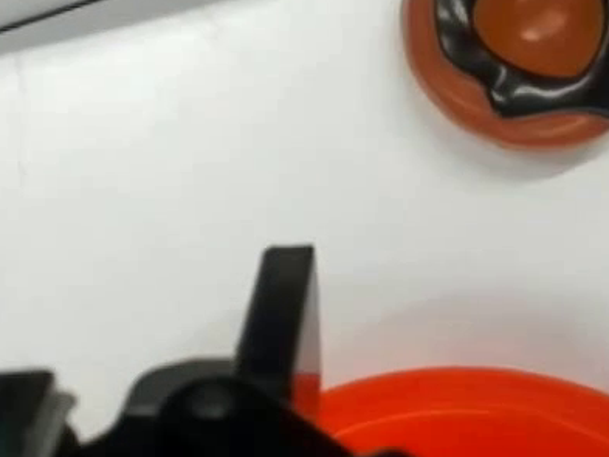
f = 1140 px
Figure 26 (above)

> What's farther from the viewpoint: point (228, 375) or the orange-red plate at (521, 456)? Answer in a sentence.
The orange-red plate at (521, 456) is farther.
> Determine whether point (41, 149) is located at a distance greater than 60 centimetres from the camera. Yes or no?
no
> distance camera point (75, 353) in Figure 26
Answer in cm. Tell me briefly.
Close to 28.3 centimetres.
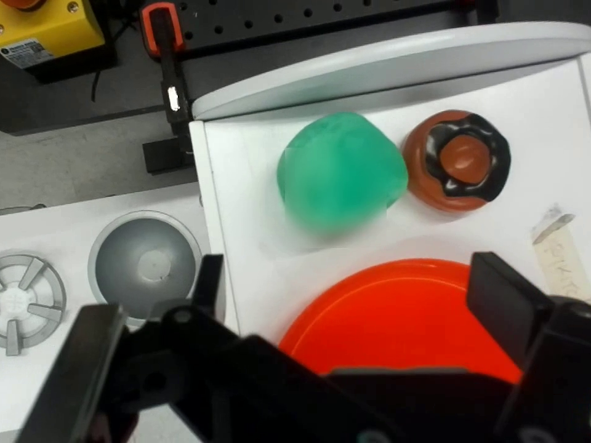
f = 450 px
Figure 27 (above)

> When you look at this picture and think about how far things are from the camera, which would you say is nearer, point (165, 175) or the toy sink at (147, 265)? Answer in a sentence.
Pretty sure it's the toy sink at (147, 265).
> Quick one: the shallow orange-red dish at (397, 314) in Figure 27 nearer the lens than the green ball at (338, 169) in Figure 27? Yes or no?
no
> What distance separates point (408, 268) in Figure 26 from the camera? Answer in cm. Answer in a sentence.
I'd say 27.4 centimetres.
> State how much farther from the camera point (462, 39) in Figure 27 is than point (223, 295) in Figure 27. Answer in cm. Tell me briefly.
9.2 centimetres farther.
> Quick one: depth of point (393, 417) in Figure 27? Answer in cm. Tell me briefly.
Close to 8.4 centimetres.
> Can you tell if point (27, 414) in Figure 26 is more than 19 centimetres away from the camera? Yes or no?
no
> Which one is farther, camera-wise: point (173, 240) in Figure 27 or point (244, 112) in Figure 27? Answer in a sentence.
I'd go with point (173, 240) in Figure 27.
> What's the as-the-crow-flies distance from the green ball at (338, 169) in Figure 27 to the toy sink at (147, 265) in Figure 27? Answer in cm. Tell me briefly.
roughly 52.1 centimetres
